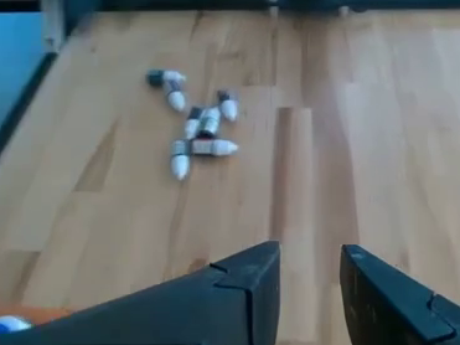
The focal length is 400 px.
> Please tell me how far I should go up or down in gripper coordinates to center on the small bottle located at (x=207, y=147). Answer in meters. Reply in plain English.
The up/down move of the end effector in its own frame that lines it up with the small bottle located at (x=207, y=147) is 0.06m down.
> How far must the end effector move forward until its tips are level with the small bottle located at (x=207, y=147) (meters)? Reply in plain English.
The remaining forward travel before the fingers are even with the small bottle located at (x=207, y=147) is 0.33m.
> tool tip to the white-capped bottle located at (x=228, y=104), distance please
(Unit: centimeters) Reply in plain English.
The distance separating the white-capped bottle located at (x=228, y=104) from the fingertips is 39cm.
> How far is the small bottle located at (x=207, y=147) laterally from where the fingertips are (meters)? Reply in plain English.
Measured left/right from the fingertips, the small bottle located at (x=207, y=147) sits 0.09m to the left.
